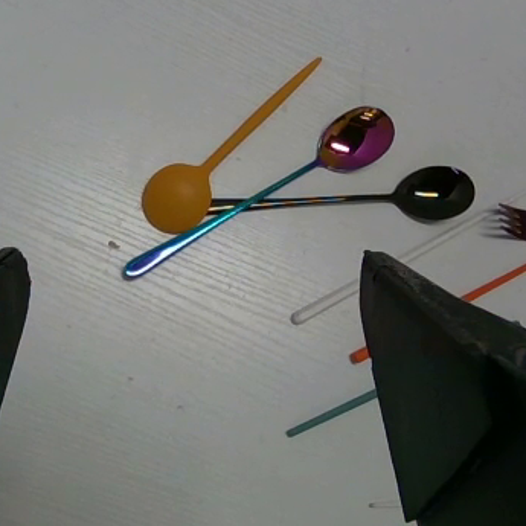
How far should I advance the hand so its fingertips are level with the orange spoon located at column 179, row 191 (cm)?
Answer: approximately 15.7 centimeters
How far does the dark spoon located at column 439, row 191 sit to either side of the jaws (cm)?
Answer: right by 16.0 centimeters
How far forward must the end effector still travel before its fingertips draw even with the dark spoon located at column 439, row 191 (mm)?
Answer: approximately 183 millimeters
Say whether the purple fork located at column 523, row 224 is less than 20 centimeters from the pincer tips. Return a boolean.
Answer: false
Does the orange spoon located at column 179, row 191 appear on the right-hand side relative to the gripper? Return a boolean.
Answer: false
